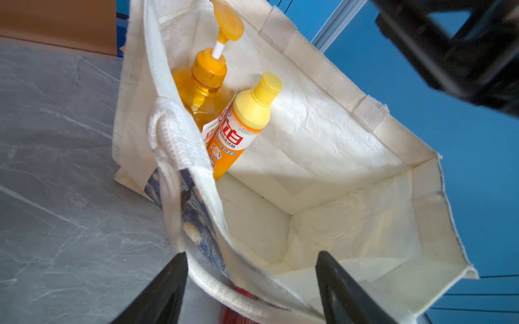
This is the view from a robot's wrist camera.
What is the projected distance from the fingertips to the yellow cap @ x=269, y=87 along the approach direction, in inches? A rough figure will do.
6in
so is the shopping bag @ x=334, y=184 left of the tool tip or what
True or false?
false
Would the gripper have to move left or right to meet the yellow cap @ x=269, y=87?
right
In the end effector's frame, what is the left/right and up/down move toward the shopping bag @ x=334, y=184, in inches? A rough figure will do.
6in right; 4in down
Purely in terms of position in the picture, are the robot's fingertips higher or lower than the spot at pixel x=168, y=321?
higher
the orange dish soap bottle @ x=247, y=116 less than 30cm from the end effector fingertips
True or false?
true
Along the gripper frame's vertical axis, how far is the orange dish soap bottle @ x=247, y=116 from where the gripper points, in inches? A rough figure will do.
1in up
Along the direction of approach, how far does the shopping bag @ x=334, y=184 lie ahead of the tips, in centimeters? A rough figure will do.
21cm
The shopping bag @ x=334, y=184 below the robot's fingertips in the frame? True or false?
false
